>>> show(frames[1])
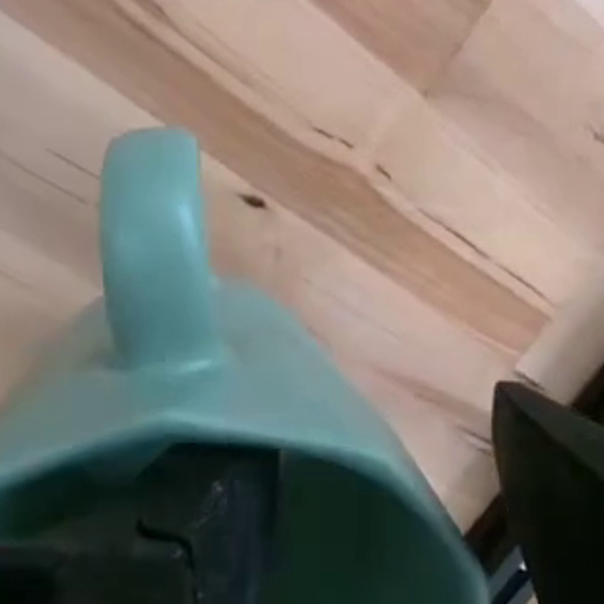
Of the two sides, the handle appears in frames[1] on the left.
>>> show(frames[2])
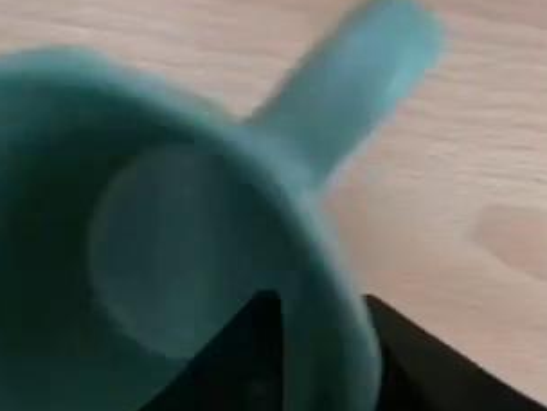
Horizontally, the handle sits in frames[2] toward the right.
